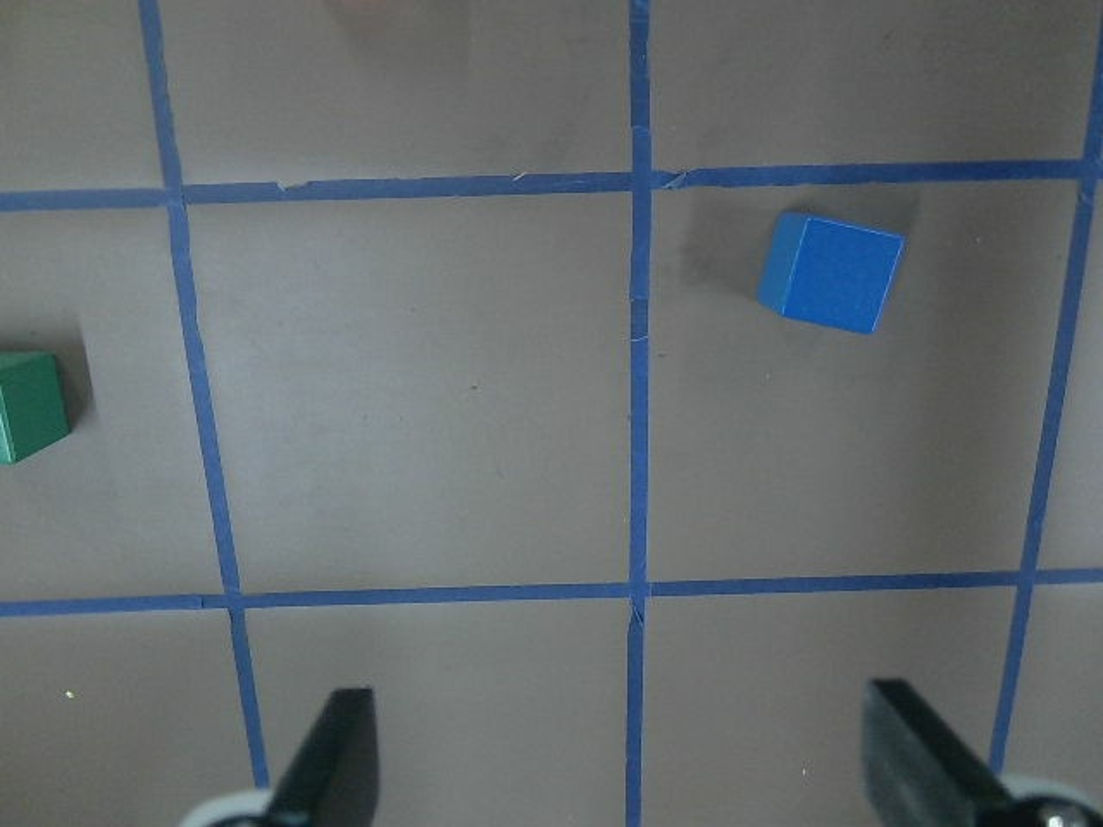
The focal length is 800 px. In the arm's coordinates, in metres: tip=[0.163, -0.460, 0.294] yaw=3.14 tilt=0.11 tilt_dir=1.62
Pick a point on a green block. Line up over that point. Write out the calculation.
Green block: pixel (30, 405)
Spot straight below the gripper: (573, 400)
Error right in the image ≈ -0.289 m
Error up in the image ≈ 0.011 m
Image right, in the arm's axes = (cos(yaw), sin(yaw)) = (cos(3.14), sin(3.14)) = (-1.000, 0.002)
Image up, in the arm's axes = (-sin(yaw), cos(yaw)) = (-0.002, -1.000)
Move = error right * image right + error up * image up = -0.289 * (-1.000, 0.002) + 0.011 * (-0.002, -1.000) = (0.289, -0.012) m
Target = tip + move = (0.163, -0.460) + (0.289, -0.012) = (0.452, -0.472) m
Length of the move = sqrt(0.289^2 + (-0.012)^2) = 0.289 m
Already lined up (within 0.02 m)? 0.289 >= 0.02, so no
